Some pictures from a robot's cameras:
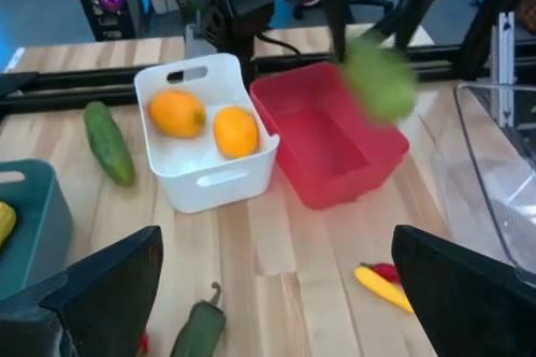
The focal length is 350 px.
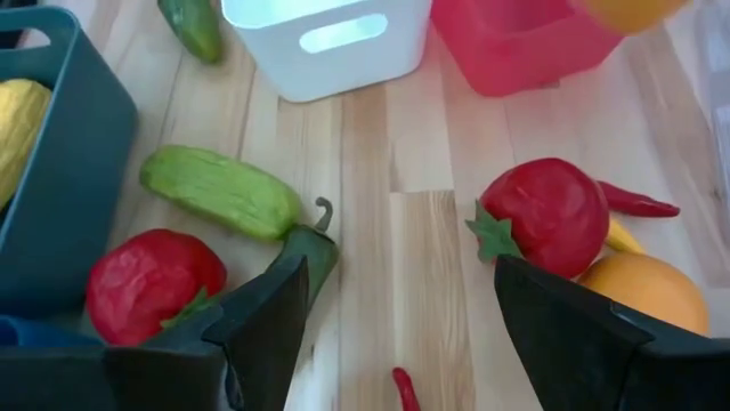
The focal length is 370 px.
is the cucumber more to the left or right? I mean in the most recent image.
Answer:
Left
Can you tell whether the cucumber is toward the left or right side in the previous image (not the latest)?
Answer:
Left
